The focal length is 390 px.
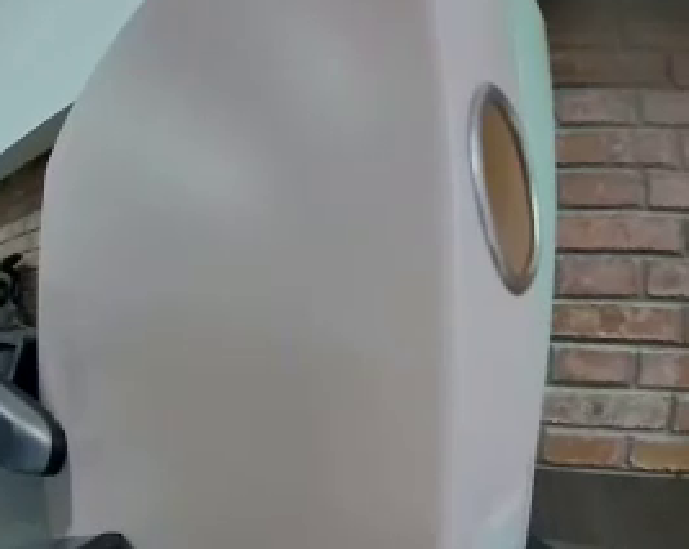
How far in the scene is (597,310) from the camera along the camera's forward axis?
0.469 meters

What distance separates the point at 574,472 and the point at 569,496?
0.068m

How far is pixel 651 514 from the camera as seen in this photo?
323 millimetres

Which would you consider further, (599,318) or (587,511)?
(599,318)

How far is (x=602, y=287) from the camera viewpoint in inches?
18.48

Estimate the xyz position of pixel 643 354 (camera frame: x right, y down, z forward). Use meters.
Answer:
(0.394, 0.087, 0.441)

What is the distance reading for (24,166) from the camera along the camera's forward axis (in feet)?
3.312

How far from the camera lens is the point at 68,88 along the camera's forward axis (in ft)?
2.367

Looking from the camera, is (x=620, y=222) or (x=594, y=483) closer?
(x=594, y=483)

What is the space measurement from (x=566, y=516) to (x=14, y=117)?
1397mm

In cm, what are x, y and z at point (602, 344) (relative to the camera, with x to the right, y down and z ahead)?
(34.1, 7.9, 46.3)

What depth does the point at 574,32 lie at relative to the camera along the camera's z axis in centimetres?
49.7

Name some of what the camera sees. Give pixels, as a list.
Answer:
- pink box [259,431]

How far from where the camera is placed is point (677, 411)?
1.357 ft

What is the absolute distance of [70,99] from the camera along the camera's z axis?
28.07 inches

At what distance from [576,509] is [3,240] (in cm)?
161.9

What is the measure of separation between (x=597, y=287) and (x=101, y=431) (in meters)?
0.552
